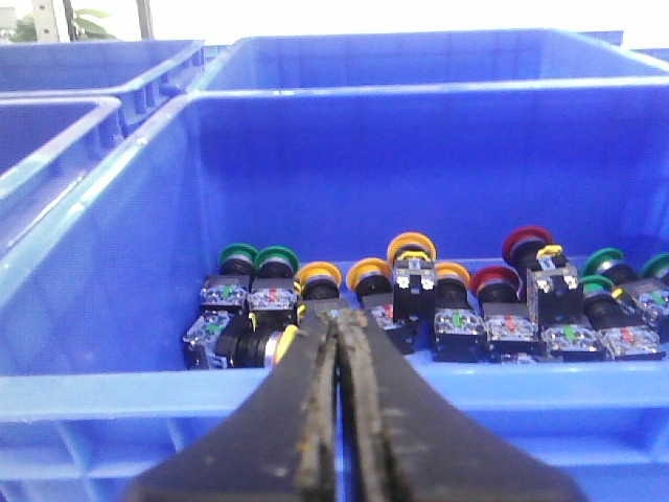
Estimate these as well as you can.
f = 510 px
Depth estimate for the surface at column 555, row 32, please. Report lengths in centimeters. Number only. 65.7
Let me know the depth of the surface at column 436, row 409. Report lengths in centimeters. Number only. 7.4
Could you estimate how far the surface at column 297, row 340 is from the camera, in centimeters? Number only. 9.6
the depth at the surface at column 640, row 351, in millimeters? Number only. 338
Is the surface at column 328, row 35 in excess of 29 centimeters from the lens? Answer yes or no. yes
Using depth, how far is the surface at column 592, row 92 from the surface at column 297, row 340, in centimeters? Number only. 39.5
